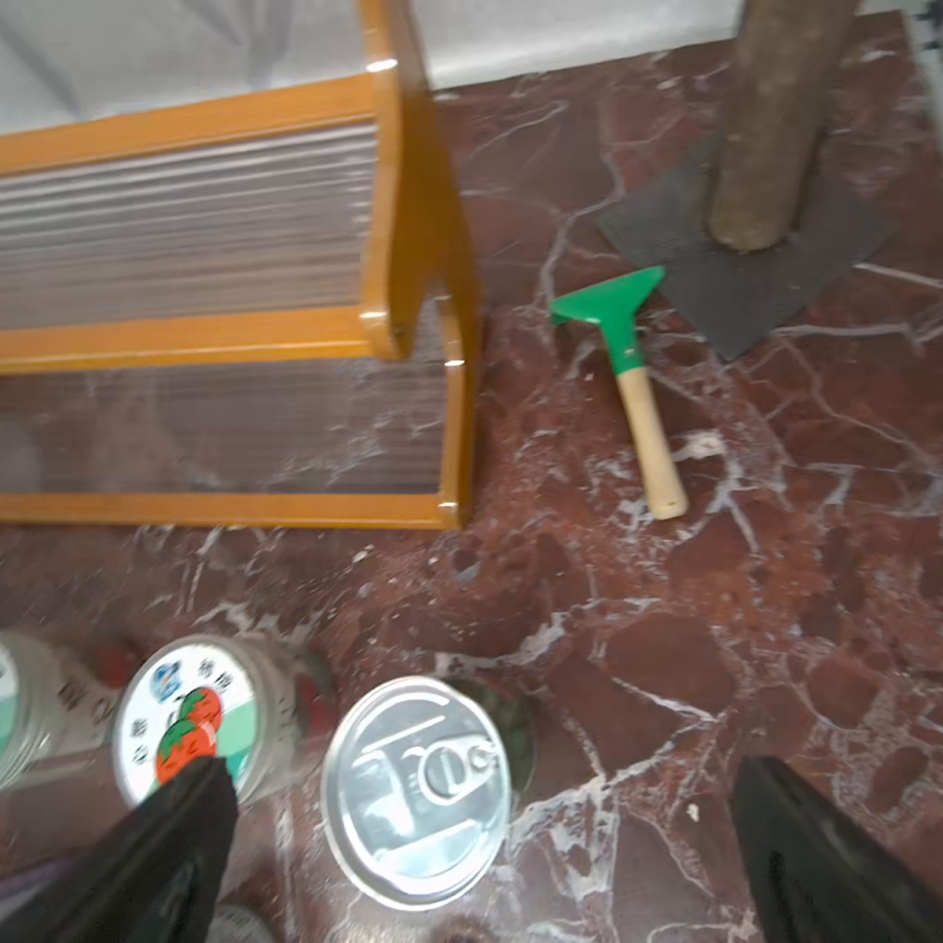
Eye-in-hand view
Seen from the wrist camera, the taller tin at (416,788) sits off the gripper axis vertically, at 0.11m down.
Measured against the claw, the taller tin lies left.
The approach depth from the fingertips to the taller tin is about 0.07m.
